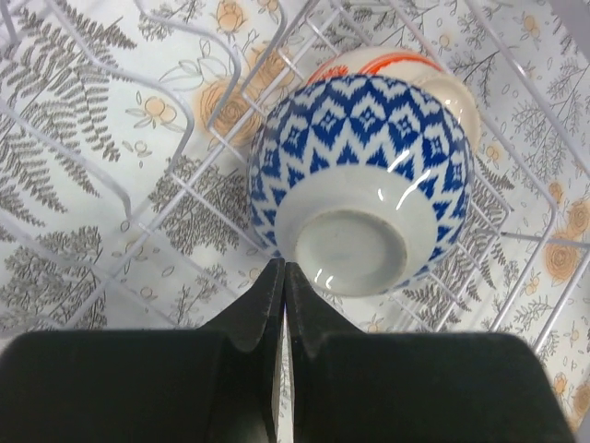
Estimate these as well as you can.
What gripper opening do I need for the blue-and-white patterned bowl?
9.9 cm
